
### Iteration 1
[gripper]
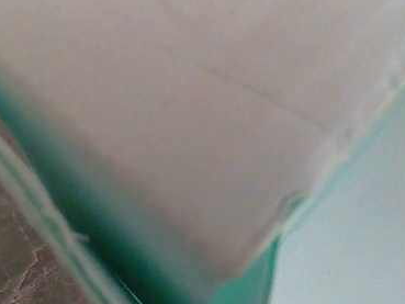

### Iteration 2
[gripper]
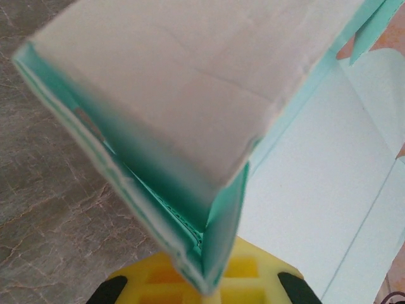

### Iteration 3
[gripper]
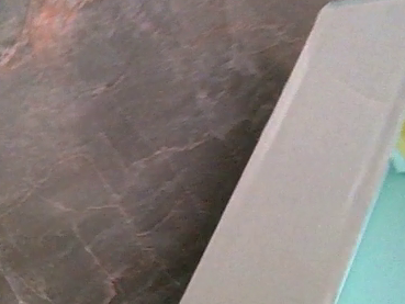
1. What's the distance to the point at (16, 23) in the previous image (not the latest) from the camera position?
17.1cm
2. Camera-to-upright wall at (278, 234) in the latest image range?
10.2cm
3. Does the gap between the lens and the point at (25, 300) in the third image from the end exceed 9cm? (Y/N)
Y
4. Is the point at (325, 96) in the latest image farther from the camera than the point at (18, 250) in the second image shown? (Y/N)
N
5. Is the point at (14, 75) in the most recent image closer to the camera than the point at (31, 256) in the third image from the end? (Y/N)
Y
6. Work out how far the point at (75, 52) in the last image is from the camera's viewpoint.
11.5cm
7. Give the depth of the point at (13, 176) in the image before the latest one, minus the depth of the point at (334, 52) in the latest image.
3.5cm
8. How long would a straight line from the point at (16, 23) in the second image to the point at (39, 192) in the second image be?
11.9cm
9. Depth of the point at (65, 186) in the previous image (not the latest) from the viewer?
18.1cm
